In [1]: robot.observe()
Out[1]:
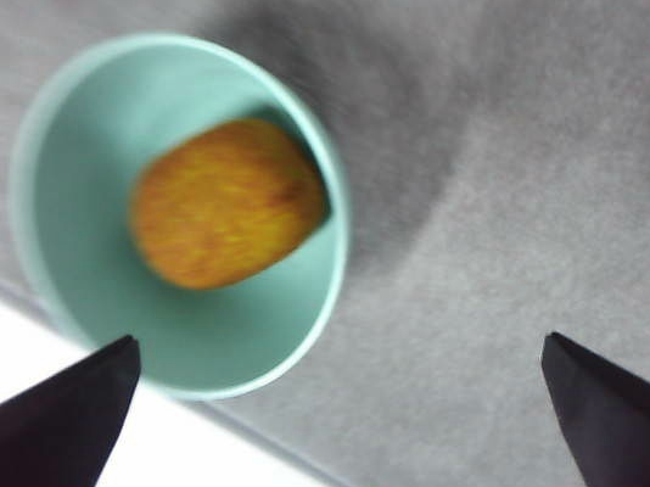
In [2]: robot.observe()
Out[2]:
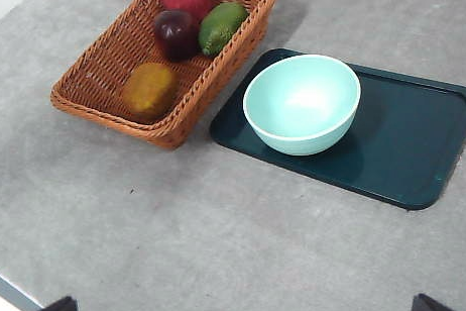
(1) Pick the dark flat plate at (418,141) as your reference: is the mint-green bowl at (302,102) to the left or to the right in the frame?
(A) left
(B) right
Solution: (A)
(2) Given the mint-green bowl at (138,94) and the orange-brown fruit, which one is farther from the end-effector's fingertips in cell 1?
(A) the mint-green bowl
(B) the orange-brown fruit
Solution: (A)
